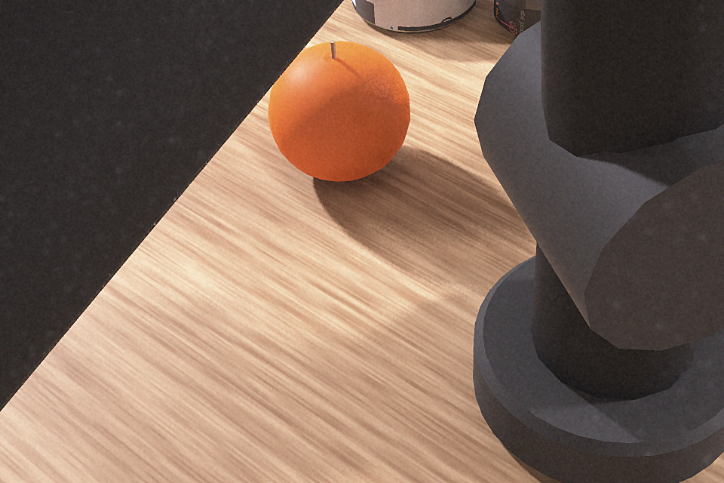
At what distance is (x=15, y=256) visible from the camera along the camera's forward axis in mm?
202

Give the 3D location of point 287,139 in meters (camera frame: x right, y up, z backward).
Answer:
(-0.039, 0.054, -0.579)

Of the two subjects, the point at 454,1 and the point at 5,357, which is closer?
the point at 5,357

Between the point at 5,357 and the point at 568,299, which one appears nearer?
the point at 5,357

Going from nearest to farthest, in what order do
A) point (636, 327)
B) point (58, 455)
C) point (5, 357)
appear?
point (5, 357) → point (636, 327) → point (58, 455)

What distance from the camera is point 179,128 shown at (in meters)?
0.210

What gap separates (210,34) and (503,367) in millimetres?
296

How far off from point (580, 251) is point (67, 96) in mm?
216

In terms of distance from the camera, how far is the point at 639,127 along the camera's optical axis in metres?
0.353

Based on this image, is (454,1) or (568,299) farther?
(454,1)

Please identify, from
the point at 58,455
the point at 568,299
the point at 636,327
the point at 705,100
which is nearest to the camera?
the point at 705,100

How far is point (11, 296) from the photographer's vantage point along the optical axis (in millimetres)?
206

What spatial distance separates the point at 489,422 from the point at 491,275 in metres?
0.096

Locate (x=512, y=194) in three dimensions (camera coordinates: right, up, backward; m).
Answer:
(0.058, 0.018, -0.423)

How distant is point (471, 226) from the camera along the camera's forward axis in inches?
22.96

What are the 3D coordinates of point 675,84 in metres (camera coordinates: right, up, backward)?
(0.097, 0.048, -0.338)

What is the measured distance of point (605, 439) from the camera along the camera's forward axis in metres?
0.442

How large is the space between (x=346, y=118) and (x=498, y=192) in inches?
3.86

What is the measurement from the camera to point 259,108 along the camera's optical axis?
0.667m

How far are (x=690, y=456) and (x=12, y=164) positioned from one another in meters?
0.337

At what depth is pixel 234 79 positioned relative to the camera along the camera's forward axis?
0.702 feet

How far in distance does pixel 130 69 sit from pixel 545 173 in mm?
217

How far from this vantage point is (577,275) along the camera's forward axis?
37.2 cm
